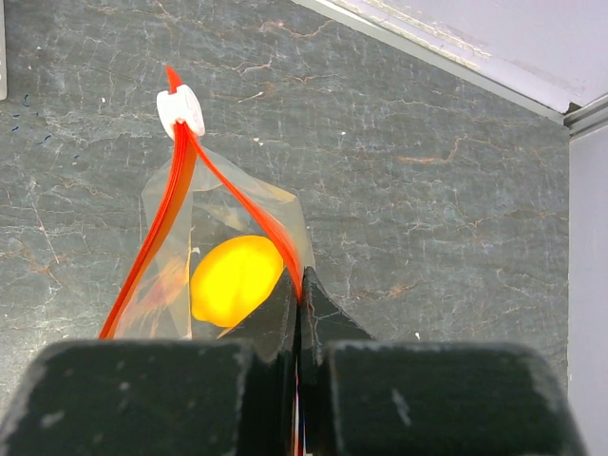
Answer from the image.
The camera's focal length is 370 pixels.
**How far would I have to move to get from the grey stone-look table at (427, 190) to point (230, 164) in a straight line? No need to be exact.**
252 mm

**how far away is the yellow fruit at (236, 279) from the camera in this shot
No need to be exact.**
303 mm

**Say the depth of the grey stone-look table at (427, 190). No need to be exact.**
478 mm

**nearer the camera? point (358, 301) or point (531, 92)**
point (358, 301)

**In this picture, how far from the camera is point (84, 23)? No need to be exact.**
392 mm

